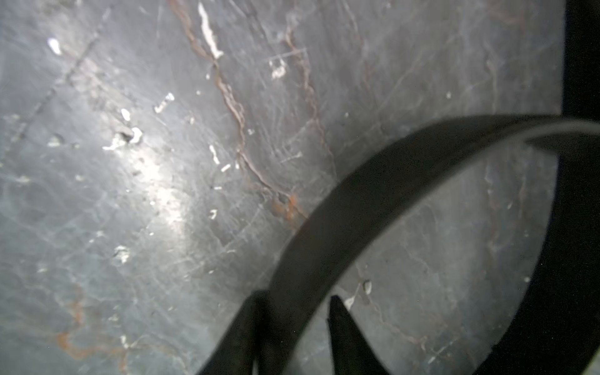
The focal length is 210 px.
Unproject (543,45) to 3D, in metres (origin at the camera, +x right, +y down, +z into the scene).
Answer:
(0.103, -0.055, 0.087)

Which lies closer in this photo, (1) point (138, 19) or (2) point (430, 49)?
(1) point (138, 19)

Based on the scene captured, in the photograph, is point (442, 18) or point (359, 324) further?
point (359, 324)

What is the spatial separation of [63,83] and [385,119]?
0.418 ft

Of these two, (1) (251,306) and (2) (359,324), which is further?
(2) (359,324)

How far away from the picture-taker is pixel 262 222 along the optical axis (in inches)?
4.06

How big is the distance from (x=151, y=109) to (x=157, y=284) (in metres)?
0.07

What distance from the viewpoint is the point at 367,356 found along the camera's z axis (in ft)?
0.20

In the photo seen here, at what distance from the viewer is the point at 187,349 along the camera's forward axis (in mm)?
108

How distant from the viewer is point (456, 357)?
10.3 cm

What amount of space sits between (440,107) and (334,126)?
0.05m

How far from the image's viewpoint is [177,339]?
106 millimetres

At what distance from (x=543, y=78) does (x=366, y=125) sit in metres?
0.07

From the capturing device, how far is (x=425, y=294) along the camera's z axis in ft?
0.34

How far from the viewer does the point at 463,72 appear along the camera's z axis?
0.09 metres

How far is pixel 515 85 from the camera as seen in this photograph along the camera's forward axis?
90 mm

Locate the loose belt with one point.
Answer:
(372,201)

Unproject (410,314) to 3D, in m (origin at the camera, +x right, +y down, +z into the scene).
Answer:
(0.059, 0.060, 0.106)
